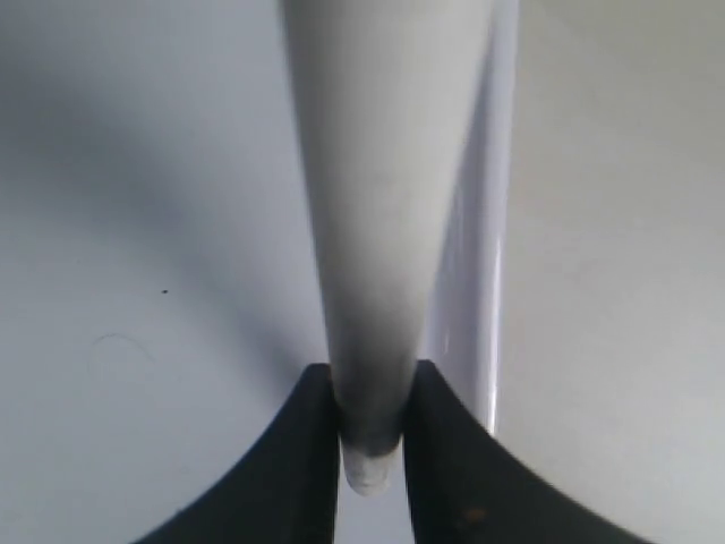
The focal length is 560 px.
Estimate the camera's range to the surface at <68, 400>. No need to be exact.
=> 171mm
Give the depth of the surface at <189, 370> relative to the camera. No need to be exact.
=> 171mm
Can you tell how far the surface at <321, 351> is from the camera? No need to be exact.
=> 173mm
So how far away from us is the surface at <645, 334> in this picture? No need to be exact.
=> 178mm
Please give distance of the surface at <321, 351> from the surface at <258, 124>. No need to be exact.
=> 71mm
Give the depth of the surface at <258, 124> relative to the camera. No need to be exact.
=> 156mm
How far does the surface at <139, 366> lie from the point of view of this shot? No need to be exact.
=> 170mm
